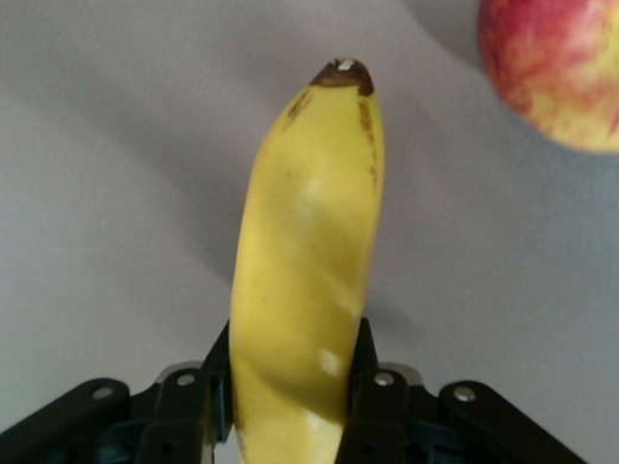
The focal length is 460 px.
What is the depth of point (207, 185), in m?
0.214
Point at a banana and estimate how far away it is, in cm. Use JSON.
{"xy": [310, 220], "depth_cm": 10.8}
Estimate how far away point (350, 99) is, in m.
0.111
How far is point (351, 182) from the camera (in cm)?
10.8
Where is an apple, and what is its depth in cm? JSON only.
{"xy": [589, 12], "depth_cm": 10.9}
